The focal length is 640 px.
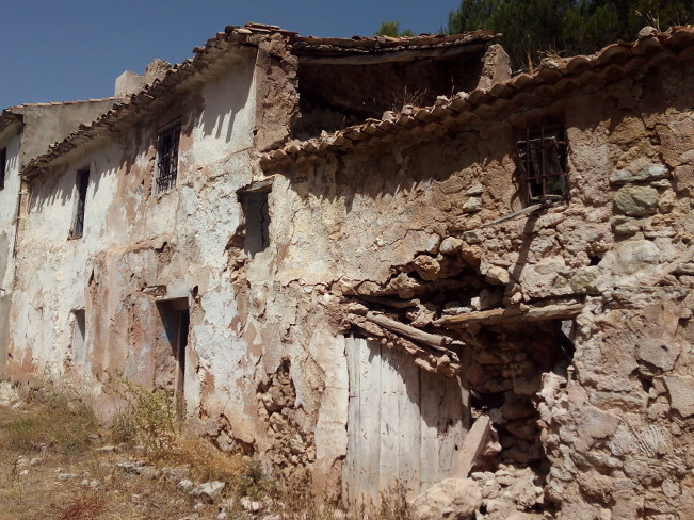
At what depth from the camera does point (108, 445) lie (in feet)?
27.4

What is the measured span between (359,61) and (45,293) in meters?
7.65

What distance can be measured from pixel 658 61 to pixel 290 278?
13.0 feet

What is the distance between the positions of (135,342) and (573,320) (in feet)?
21.2

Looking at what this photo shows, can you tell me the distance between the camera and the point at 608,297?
4.49 m

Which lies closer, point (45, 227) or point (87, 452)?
point (87, 452)

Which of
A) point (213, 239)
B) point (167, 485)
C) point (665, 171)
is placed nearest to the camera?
point (665, 171)

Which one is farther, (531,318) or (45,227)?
(45,227)

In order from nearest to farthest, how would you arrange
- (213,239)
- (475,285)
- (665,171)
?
1. (665,171)
2. (475,285)
3. (213,239)

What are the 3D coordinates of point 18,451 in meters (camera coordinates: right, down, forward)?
(-4.21, 2.45, 8.17)

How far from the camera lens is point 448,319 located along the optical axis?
552 centimetres

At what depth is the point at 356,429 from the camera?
19.5 ft

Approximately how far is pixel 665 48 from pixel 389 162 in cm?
259

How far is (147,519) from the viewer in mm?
5909

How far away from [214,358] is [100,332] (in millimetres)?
3282

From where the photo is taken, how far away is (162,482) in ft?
22.6

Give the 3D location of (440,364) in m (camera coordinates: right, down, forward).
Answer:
(0.80, 0.90, 5.53)

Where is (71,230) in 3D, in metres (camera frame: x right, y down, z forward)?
(-5.13, -0.55, 11.86)

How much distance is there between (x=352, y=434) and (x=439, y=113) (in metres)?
2.99

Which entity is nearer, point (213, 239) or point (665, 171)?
point (665, 171)

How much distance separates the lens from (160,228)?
9184 mm

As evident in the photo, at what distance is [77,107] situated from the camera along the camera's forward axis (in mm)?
14481

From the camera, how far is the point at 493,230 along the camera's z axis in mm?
5246
